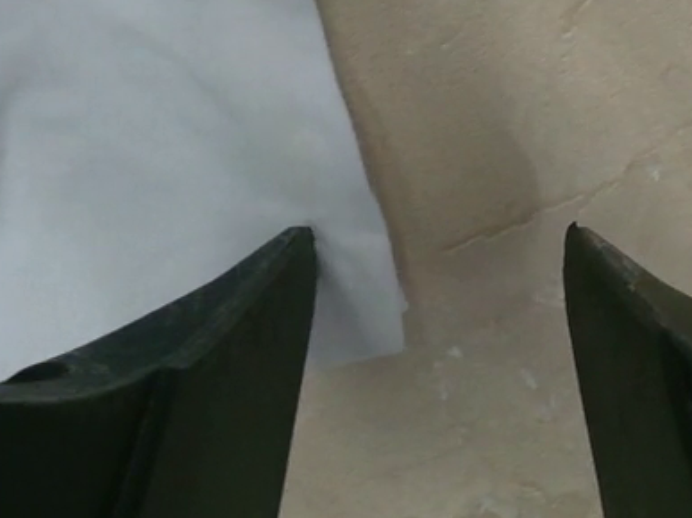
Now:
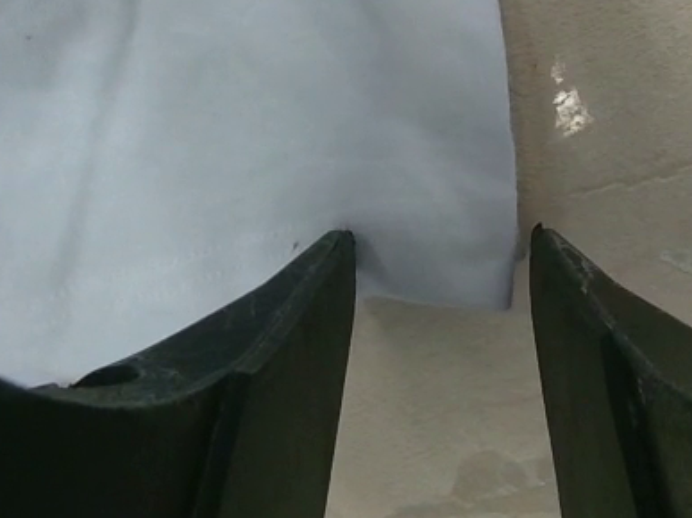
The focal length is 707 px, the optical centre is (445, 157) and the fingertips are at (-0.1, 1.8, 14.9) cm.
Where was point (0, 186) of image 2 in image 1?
out of view
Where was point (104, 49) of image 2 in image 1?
out of view
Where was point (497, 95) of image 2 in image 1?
[352, 162]
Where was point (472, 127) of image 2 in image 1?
[336, 195]
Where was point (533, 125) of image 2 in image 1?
[393, 196]
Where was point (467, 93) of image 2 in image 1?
[325, 166]
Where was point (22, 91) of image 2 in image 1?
out of view
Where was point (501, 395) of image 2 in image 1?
[411, 458]
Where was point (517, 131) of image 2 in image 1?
[379, 196]
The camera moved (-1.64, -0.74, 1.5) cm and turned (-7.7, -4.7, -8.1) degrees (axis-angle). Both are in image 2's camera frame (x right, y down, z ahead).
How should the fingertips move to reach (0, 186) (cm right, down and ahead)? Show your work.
Match in image 1: out of view, so can't triangulate
Depth by eye ~ 13.9 cm
Right of the camera ~ -8.9 cm
Down from the camera ~ 0.6 cm
From the fingertips = (right, down, depth) - fingertips = (-8.9, 0.6, 13.9) - (-0.1, 1.8, 14.9) = (-8.8, -1.2, -1.0) cm
If I closed now, would that point be between the fingertips? no
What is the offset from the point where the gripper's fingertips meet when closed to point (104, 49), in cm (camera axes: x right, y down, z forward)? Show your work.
Match in image 1: out of view, so can't triangulate
Depth by eye ~ 13.0 cm
Right of the camera = (x - centre x) * depth / focal length = (104 - 445) * 13.0 / 707 = -6.3 cm
Down from the camera = (y - centre y) * depth / focal length = (49 - 157) * 13.0 / 707 = -2.0 cm
From the fingertips = (right, down, depth) - fingertips = (-6.3, -2.0, 13.0) - (-0.1, 1.8, 14.9) = (-6.2, -3.8, -1.9) cm
If I closed now, would that point be between the fingertips? no
